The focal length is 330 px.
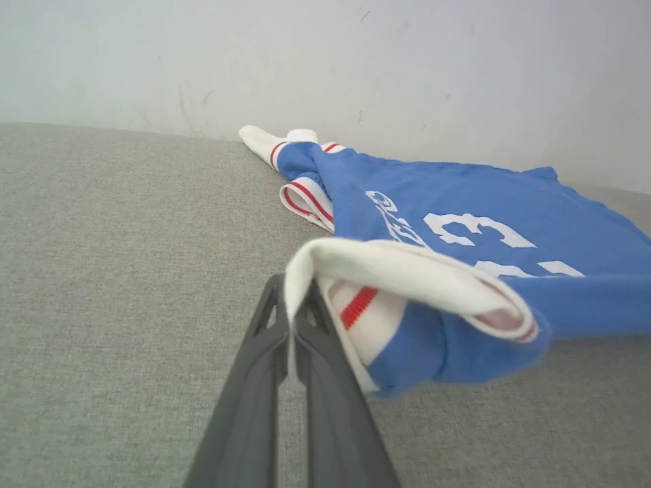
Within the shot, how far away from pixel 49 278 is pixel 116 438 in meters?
0.11

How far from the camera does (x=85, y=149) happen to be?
30.6 cm

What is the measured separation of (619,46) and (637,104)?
12.3cm

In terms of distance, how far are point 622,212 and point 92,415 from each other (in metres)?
0.55

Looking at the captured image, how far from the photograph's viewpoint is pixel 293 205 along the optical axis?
277 mm

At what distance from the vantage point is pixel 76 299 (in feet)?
0.60

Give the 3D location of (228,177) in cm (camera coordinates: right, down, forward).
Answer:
(-9.0, -6.2, 30.6)

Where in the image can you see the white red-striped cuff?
(359, 308)

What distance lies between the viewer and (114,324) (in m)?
0.18

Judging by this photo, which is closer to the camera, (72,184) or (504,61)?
(72,184)

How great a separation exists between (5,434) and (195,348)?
0.287 ft

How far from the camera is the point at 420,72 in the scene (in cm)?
48.3

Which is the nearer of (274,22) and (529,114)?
(274,22)

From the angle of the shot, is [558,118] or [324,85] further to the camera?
[558,118]

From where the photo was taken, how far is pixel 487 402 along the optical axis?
0.623ft

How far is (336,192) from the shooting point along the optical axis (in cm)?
23.2

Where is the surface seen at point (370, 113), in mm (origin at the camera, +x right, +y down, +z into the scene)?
(68, -201, 520)

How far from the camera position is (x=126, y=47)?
0.41 m
